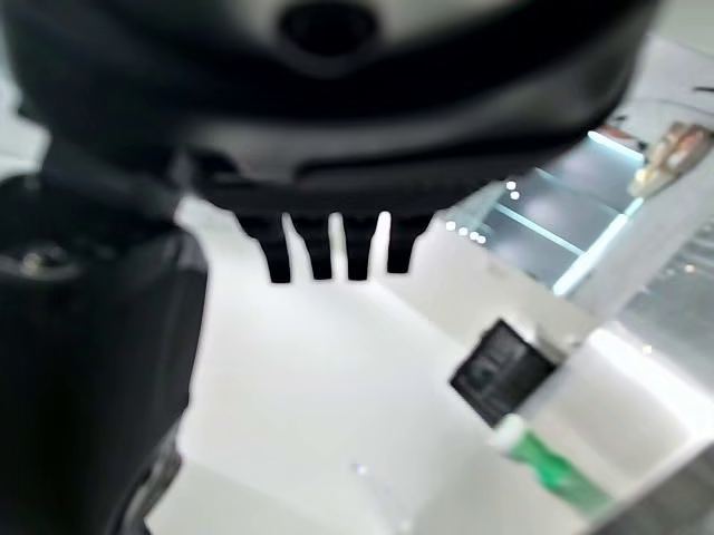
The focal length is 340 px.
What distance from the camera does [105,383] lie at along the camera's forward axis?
0.195 feet

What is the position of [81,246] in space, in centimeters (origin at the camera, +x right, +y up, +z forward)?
(-4.4, 0.5, 5.4)

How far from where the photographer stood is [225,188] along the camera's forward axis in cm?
6.2

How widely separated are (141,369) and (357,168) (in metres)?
0.055

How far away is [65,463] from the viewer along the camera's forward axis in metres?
0.058

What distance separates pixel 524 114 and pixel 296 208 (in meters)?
0.044

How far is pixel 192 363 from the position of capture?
0.080 meters

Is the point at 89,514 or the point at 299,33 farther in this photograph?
the point at 89,514

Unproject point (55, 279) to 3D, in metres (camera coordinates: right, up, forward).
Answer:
(-0.045, 0.000, 0.051)

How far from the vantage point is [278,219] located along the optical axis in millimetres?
110

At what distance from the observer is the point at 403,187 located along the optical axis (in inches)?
2.42

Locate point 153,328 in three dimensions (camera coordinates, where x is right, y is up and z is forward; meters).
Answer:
(-0.038, -0.009, 0.063)

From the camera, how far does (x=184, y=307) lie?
0.070 metres

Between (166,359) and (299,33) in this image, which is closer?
(299,33)

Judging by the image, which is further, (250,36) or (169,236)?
(169,236)

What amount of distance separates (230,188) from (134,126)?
1.7 centimetres

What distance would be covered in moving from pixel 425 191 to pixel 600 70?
0.030m

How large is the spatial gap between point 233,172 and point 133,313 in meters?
0.030

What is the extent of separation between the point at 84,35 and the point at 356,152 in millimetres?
37

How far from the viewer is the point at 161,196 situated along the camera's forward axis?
64 millimetres

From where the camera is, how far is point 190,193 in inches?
2.49
